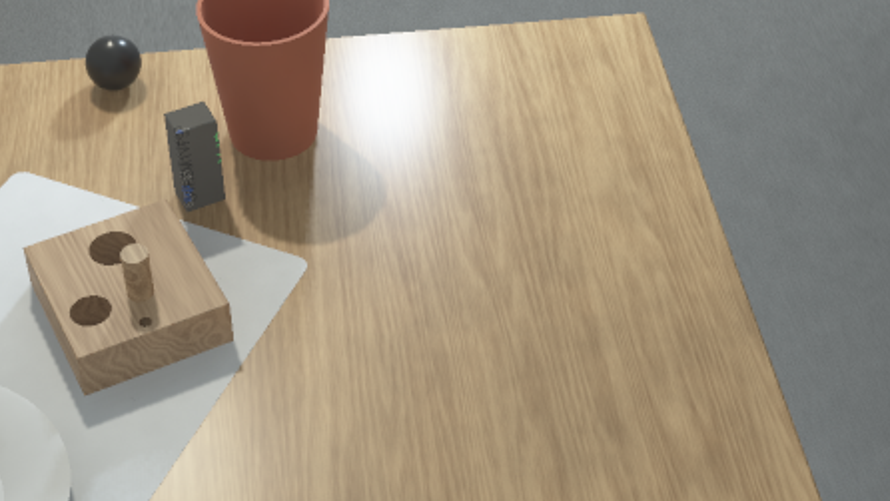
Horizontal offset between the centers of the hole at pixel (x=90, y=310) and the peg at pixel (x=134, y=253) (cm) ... 3.2
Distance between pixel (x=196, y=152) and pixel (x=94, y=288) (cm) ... 11.8
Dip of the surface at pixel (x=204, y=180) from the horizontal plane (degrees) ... 90
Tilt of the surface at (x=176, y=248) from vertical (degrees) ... 90
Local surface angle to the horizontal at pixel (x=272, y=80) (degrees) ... 83
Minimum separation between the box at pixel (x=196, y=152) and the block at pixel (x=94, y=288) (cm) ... 2.2
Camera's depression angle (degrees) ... 44
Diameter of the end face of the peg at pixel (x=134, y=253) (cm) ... 1.6
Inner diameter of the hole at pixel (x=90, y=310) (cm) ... 2.5
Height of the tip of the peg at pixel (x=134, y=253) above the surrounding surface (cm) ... 3.2
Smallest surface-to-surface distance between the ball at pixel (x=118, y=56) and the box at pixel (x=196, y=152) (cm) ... 10.7
